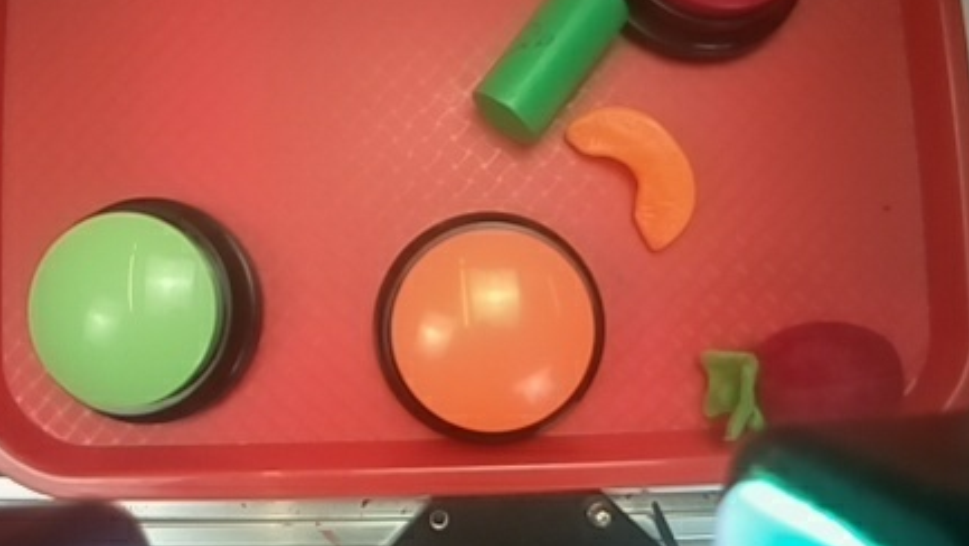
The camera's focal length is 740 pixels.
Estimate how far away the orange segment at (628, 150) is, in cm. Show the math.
Actual span ~ 5.7 cm
Edge pixels: (596, 108), (686, 225)
Span in pixels = sqrt((686 - 596)**2 + (225 - 108)**2) = 148 px
Distance from the camera = focal length * actual span / span in pixels = 740 * 5.7 / 148 = 28.5 cm
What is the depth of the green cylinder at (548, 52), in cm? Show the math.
Actual span ~ 3.0 cm
Edge pixels: (522, 31), (585, 81)
Span in pixels = sqrt((585 - 522)**2 + (81 - 31)**2) = 80 px
Distance from the camera = focal length * actual span / span in pixels = 740 * 3.0 / 80 = 27.8 cm
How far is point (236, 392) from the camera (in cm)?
29.4
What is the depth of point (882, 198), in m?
0.298
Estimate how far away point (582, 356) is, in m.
0.262
